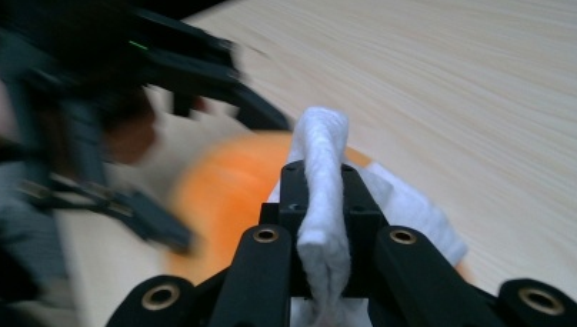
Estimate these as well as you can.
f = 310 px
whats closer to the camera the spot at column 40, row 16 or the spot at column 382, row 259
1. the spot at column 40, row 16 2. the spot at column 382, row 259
2
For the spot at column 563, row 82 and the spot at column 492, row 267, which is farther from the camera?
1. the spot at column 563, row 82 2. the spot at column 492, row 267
1
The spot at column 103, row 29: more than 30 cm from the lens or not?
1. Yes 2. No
2
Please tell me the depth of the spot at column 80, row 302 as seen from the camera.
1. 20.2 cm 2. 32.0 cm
1
